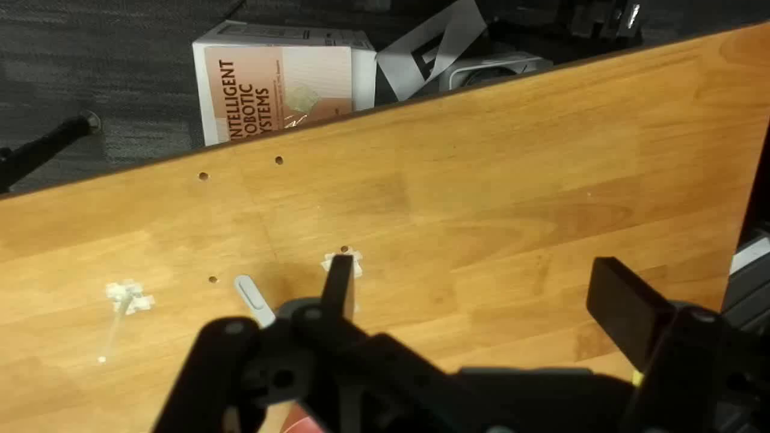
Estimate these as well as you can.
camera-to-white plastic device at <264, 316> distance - 48.5 centimetres
